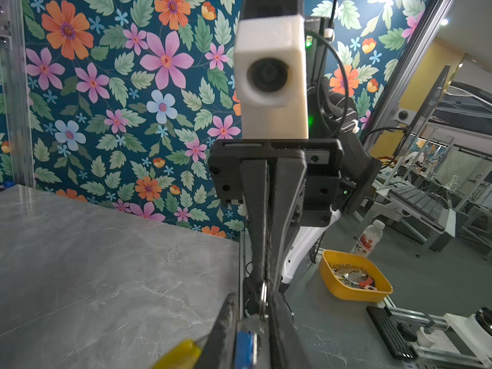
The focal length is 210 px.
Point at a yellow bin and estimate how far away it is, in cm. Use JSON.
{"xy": [335, 257], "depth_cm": 79.7}
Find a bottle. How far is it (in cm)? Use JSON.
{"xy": [370, 237], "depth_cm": 85.5}
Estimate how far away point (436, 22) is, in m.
0.551
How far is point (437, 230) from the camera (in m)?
0.517
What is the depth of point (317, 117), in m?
0.246
